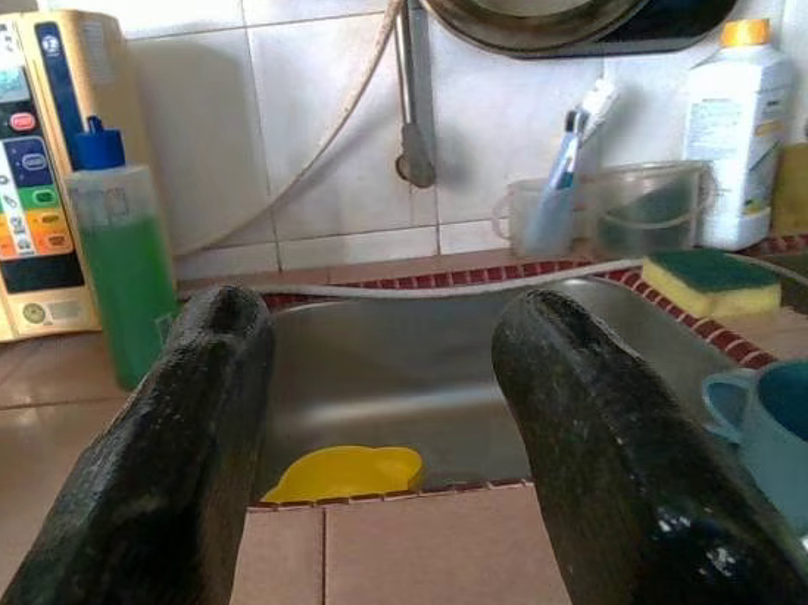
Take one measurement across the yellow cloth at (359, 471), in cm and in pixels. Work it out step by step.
True span ≈ 12.4 cm
Edges: (278, 479), (424, 465)
Span in the image = √((424 − 278)² + (479 − 465)²) = 147 px
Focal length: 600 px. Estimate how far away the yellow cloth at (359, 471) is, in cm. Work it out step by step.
Depth = focal length × true span / span in the image = 600 × 12.4 / 147 = 50.6 cm
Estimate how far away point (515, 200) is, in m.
0.640
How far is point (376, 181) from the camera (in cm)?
67.2
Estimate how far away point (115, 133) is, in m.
0.422
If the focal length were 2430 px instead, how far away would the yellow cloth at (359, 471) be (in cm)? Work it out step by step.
Depth = focal length × true span / span in the image = 2430 × 12.4 / 147 = 205.0 cm
